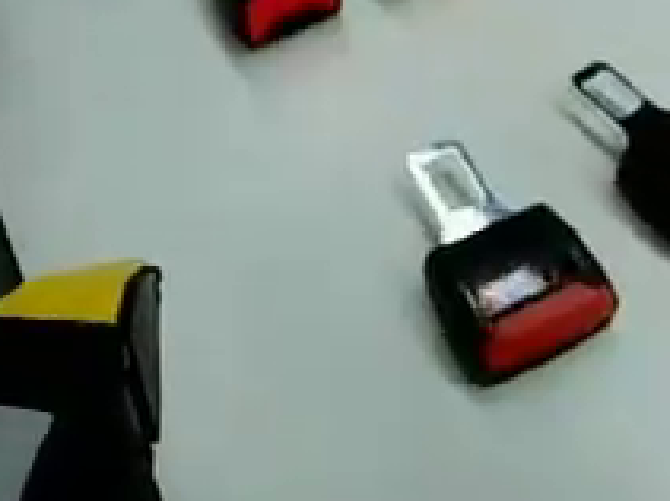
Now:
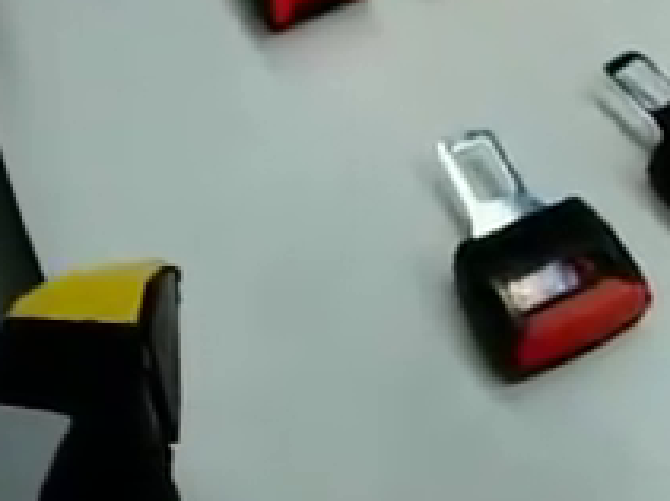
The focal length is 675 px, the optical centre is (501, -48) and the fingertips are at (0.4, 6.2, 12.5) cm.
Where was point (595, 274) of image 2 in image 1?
[561, 279]
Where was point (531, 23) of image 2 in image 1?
[502, 36]
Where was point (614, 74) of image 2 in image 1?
[580, 84]
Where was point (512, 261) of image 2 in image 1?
[481, 267]
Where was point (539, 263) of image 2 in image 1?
[507, 268]
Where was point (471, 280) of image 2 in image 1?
[442, 286]
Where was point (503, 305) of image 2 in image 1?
[471, 310]
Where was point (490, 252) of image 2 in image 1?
[459, 258]
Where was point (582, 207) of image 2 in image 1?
[549, 214]
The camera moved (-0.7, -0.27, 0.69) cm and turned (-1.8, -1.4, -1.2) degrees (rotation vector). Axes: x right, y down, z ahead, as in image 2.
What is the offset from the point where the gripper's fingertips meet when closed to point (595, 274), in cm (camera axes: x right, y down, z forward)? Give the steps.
Same point in image 1: (561, 279)
Lens distortion: too large to triangulate
Estimated depth ≈ 18.5 cm
Right of the camera ≈ 2.8 cm
Down from the camera ≈ 9.7 cm
From the fingertips = (right, down, depth) - fingertips = (2.8, 9.7, 18.5) - (0.4, 6.2, 12.5) = (2.4, 3.5, 6.0) cm
Between the fingers? no
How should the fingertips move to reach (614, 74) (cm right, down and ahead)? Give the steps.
Same point in image 1: (580, 84)
Lens distortion: too large to triangulate
Estimated depth ≈ 27.3 cm
Right of the camera ≈ 4.7 cm
Down from the camera ≈ 5.1 cm
From the fingertips = (right, down, depth) - fingertips = (4.7, 5.1, 27.3) - (0.4, 6.2, 12.5) = (4.3, -1.1, 14.8) cm
Between the fingers? no
